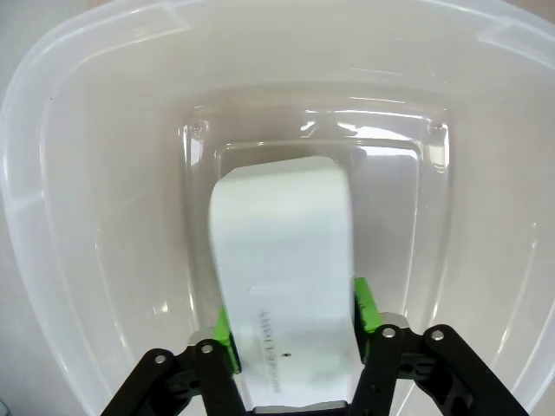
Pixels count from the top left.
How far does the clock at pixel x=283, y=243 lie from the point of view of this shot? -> about 9.8 cm
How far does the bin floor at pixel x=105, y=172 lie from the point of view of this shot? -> about 17.4 cm
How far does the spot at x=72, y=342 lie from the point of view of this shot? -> about 22.6 cm
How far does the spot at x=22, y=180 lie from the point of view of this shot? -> about 18.0 cm
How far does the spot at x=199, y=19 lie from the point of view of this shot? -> about 14.5 cm
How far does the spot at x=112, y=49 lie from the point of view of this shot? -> about 15.1 cm
